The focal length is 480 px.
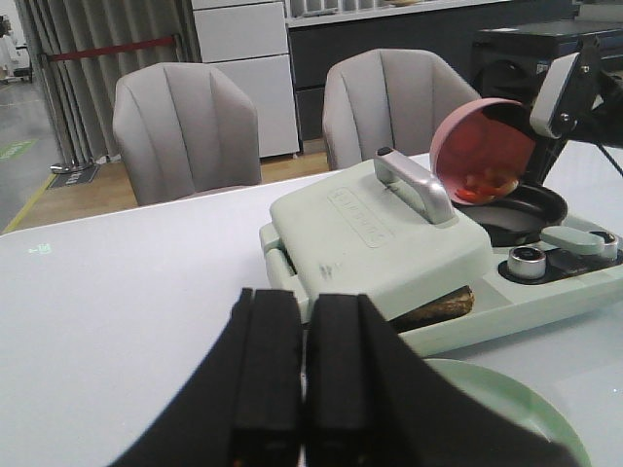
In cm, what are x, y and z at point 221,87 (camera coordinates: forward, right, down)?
(169.5, -32.2, -44.2)

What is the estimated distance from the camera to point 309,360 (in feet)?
0.34

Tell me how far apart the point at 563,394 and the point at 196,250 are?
1.662 ft

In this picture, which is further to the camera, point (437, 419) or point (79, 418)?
point (79, 418)

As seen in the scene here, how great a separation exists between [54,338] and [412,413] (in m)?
0.59

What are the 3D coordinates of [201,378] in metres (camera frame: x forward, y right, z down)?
(0.078, -0.018, 0.027)

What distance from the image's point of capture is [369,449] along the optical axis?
7.8cm

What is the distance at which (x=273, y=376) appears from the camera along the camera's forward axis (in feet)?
0.27

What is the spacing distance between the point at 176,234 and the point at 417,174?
1.502ft

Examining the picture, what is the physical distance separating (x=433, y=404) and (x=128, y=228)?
0.82 m

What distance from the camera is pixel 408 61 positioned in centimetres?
144.5

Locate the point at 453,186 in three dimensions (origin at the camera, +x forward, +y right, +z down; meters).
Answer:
(0.610, 0.179, -0.033)

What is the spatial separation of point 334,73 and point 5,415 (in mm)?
1198

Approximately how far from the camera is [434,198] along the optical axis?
1.423 feet

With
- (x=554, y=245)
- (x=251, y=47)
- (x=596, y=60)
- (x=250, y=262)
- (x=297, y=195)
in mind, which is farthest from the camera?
(x=251, y=47)

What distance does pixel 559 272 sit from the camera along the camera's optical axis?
1.525 ft

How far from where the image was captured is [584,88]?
0.43m

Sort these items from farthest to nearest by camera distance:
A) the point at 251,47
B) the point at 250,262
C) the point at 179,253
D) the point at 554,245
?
the point at 251,47 > the point at 179,253 > the point at 250,262 > the point at 554,245

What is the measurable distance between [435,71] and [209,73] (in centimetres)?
79.2

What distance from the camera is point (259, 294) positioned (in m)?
0.11

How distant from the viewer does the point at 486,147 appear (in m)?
0.60

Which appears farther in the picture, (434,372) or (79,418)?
(79,418)

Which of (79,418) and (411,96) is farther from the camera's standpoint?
(411,96)
